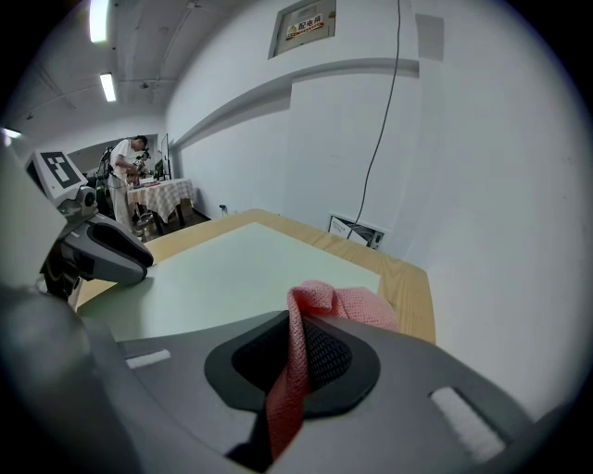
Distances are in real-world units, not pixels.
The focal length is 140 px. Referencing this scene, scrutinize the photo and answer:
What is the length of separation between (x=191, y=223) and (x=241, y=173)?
1567 millimetres

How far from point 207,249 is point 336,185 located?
0.660 m

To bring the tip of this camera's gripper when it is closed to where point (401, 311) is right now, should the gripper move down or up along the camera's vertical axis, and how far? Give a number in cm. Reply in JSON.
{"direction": "down", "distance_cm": 5.9}

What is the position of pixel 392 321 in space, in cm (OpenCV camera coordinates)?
(8.6, 7.3, 10.1)

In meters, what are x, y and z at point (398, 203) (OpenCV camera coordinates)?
(0.438, -0.160, 0.510)

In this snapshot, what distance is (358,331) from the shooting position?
67 mm

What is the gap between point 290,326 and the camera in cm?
9.4

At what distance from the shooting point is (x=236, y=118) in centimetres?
100.0

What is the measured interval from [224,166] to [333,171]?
4.241ft

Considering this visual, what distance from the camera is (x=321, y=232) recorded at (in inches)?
15.95

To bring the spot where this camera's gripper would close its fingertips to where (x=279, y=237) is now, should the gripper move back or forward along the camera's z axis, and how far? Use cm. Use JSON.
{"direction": "forward", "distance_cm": 12.6}

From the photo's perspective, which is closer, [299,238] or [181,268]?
[181,268]

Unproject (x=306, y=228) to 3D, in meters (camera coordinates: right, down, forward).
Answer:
(0.031, -0.038, 0.426)

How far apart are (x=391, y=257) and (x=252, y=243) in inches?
12.91

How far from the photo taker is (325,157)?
0.646 m

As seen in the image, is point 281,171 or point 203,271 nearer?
point 203,271

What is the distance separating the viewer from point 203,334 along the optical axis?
58mm

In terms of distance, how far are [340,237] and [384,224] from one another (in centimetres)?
35.6

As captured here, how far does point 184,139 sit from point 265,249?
3142 millimetres

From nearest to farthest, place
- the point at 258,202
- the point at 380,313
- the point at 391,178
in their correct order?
1. the point at 380,313
2. the point at 391,178
3. the point at 258,202

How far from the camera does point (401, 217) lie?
1.662 feet

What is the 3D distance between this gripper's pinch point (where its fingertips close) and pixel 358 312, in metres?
0.061

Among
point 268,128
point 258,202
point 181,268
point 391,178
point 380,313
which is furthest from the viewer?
point 258,202

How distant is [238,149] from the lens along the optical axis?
113.1 centimetres

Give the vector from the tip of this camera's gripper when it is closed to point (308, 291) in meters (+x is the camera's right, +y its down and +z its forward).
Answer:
(0.017, -0.012, 0.004)

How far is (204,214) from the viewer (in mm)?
2191

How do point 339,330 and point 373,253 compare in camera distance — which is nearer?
point 339,330
